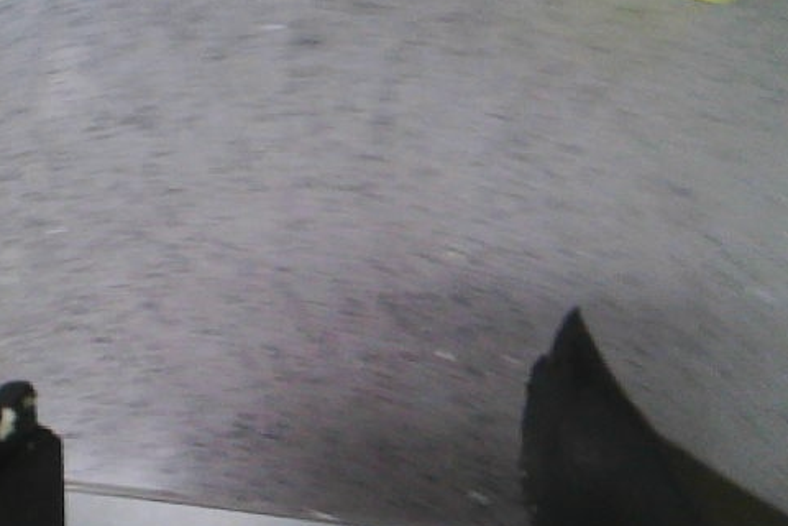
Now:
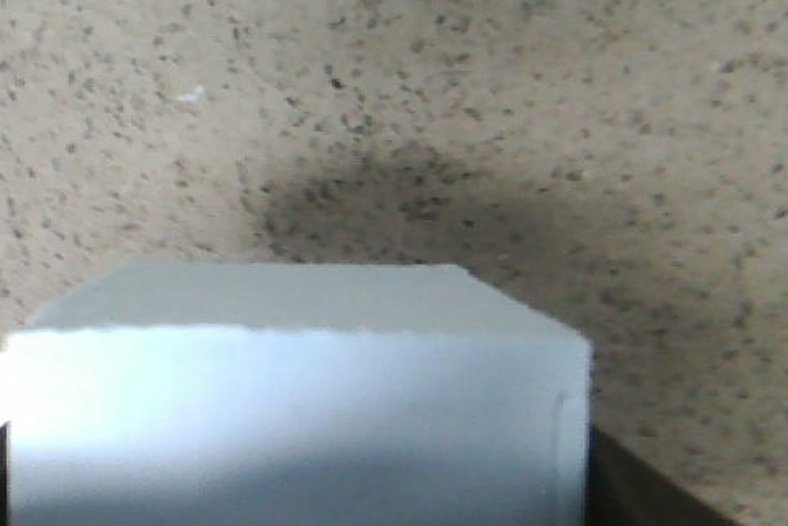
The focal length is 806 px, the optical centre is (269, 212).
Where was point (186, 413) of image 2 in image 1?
out of view
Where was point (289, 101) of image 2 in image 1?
out of view
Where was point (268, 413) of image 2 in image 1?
out of view
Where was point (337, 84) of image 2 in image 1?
out of view
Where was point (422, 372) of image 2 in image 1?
out of view
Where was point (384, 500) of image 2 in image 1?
out of view
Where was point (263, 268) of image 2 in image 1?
out of view
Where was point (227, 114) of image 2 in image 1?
out of view
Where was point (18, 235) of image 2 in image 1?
out of view
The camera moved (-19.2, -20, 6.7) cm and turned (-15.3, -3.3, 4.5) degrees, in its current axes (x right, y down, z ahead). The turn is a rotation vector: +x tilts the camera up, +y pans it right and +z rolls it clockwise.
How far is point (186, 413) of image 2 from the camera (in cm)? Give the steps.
In image 1: out of view, so can't triangulate
Depth: about 8.3 cm
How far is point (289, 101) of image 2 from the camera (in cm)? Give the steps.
In image 1: out of view, so can't triangulate
Depth: about 19.1 cm
